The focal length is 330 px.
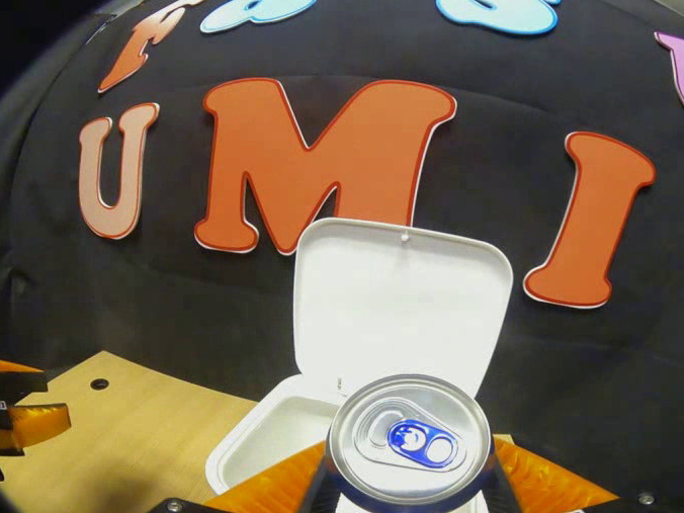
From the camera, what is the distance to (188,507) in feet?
0.196

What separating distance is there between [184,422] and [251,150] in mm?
579

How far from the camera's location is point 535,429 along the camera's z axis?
1.524 ft

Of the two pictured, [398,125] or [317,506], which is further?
[398,125]

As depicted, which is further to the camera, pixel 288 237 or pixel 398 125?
pixel 288 237

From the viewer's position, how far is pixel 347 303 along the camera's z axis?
283mm

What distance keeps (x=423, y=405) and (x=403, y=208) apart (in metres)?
0.322

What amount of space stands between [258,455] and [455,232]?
361 millimetres

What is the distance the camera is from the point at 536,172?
34.4 centimetres

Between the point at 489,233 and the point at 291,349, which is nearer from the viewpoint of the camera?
the point at 489,233

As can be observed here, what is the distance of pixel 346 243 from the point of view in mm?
270

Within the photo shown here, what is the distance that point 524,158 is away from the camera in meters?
0.343

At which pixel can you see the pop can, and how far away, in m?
(409, 444), 0.099 m

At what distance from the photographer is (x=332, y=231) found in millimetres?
270

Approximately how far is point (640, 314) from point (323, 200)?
52.5 centimetres

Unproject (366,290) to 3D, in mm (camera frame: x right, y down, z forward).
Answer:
(21, 33, 275)

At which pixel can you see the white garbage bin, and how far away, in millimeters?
[260,441], 230 millimeters

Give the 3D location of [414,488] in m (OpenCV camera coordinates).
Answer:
(0.022, 0.092, 0.085)

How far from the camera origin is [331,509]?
9.0 cm
